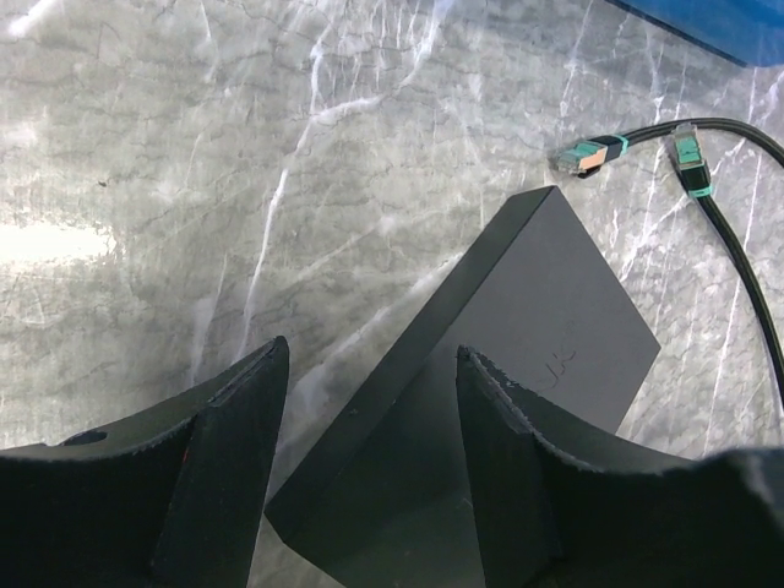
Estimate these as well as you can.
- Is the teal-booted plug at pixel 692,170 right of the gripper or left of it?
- right
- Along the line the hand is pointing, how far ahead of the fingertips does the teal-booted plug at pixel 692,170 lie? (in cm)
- 14.5 cm
